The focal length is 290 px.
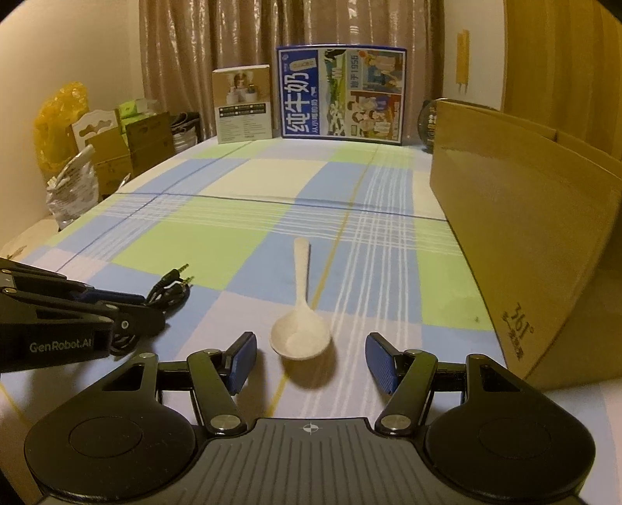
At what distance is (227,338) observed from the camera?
0.578 feet

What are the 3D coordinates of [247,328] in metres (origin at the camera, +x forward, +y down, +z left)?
(0.183, 0.038, 0.040)

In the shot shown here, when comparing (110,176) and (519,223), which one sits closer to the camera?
(519,223)

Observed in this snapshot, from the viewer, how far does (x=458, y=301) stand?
19.8 cm

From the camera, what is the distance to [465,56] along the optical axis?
28.10 inches

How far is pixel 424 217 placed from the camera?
0.31 meters

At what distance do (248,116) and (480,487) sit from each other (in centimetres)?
69.7

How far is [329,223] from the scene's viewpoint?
0.30 m

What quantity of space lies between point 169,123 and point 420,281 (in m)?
1.46

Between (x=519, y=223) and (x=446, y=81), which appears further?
(x=446, y=81)

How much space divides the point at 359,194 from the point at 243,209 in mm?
144

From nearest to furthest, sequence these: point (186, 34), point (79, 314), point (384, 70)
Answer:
point (79, 314) < point (384, 70) < point (186, 34)

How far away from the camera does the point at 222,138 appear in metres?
0.61

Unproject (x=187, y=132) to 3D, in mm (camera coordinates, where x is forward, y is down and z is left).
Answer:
(1342, -731, 649)

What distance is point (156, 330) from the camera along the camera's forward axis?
0.17m

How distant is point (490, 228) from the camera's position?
184 mm

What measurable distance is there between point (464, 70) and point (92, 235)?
115.6cm

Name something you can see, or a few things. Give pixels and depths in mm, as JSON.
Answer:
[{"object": "long open cardboard box", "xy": [517, 218], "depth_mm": 142}, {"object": "blue milk carton box", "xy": [340, 93], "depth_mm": 537}, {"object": "white plastic spoon", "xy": [301, 311], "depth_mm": 179}, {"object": "small product box", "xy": [243, 103], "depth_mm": 569}]
